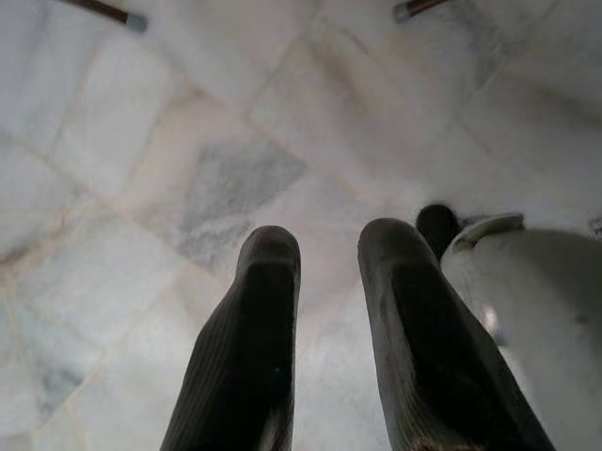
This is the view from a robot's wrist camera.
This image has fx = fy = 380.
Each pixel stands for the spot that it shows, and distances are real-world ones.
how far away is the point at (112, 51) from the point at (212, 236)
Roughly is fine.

37cm

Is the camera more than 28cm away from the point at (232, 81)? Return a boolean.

true

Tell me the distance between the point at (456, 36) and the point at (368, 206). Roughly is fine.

31cm

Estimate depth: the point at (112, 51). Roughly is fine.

67cm

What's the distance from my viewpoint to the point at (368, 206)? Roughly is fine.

64cm

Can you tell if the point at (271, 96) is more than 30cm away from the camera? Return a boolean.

true

